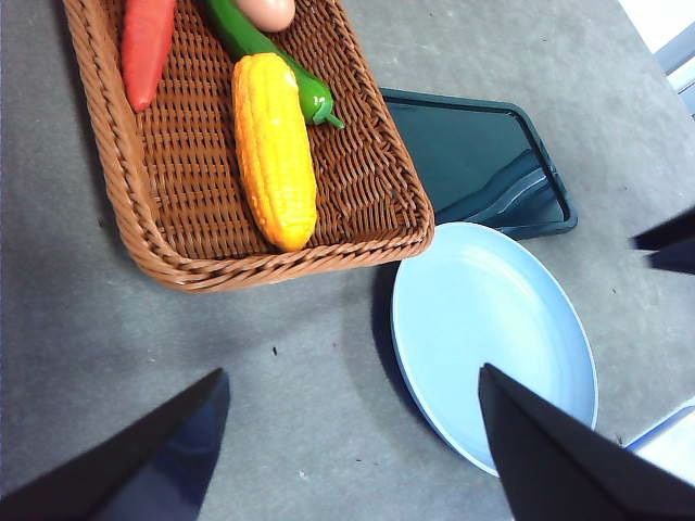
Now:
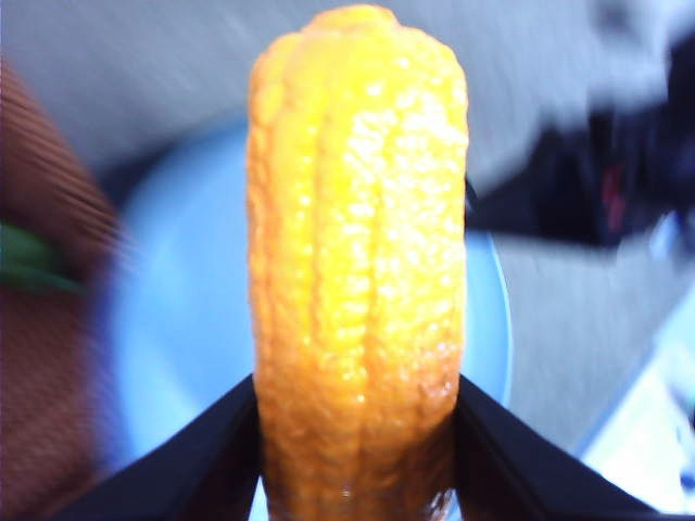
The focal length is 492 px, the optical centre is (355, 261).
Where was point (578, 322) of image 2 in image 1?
[640, 343]
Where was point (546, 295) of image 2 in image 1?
[618, 312]
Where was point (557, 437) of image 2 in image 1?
[617, 416]
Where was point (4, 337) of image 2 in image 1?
hidden
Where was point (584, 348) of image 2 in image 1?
[644, 364]
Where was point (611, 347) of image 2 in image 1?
[665, 375]
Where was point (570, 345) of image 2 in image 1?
[633, 356]
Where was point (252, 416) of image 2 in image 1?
on the gripper
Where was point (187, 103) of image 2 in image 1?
[390, 74]
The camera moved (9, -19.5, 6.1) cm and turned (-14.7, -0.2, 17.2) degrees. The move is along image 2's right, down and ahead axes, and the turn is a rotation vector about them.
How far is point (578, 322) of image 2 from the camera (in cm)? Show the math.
Same point in image 1: (640, 343)
Lens distortion: small
Without the rotation = (640, 343) rotated by (14.7, 0.2, -17.2) degrees = (639, 128)
Shift in y = 128 - 322 = -194 px
Pixels from centre = 128 - 261 = -133 px
Depth = (focal length × move down - pixels from centre × move ahead) / shift = (492 × (-19.5) - (-133) × 6.1) / (-194) = (-9594 - (-811.3)) / (-194) = -8782.7 / (-194) = 45.3 cm
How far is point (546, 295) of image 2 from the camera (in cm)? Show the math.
Same point in image 1: (618, 312)
Lens distortion: small
Without the rotation = (618, 312) rotated by (14.7, 0.2, -17.2) degrees = (612, 104)
Shift in y = 104 - 295 = -191 px
Pixels from centre = 104 - 261 = -157 px
Depth = (focal length × move down - pixels from centre × move ahead) / shift = (492 × (-19.5) - (-157) × 6.1) / (-191) = (-9594 - (-957.7)) / (-191) = -8636.3 / (-191) = 45.2 cm
